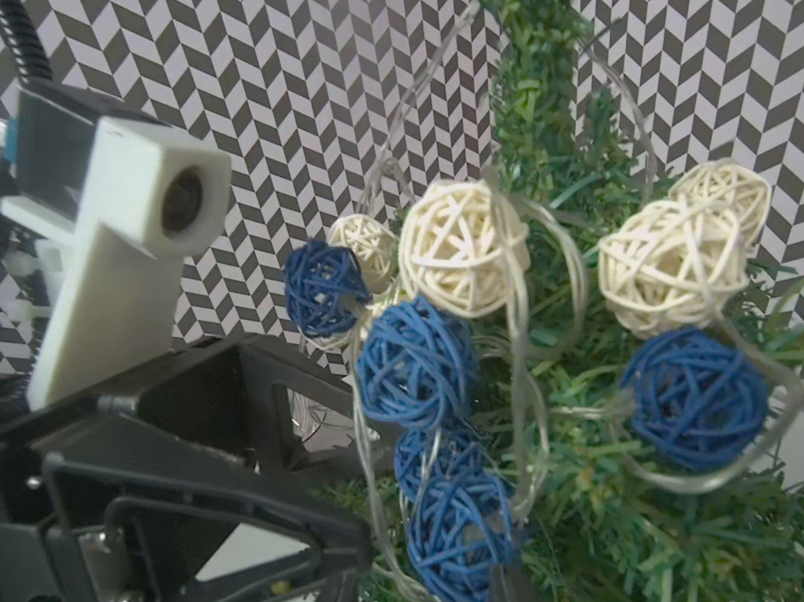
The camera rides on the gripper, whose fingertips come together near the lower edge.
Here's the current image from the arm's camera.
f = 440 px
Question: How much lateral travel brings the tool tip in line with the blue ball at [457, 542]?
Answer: 1.3 centimetres right

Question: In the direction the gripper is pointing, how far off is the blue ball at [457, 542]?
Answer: roughly 0.6 centimetres

